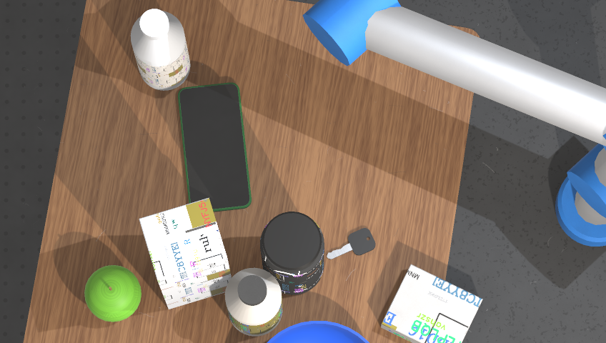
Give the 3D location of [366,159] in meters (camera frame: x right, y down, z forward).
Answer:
(0.070, -0.013, 2.763)

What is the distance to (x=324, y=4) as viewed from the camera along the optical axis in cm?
239.3

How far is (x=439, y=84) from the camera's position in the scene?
2780mm

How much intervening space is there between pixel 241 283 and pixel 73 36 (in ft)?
3.335

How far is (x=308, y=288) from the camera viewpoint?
271.0 centimetres

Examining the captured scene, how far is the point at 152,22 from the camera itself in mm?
2609

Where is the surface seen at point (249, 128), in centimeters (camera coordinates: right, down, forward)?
(-5.9, -4.7, 277.1)

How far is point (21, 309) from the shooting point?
3.457 m

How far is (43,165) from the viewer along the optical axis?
3.498 m

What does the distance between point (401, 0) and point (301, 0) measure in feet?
0.363

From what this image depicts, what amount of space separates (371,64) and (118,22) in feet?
0.932

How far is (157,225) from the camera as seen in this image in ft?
8.346

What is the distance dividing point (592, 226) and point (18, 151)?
41.80 inches

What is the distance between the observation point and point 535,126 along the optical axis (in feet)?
9.089
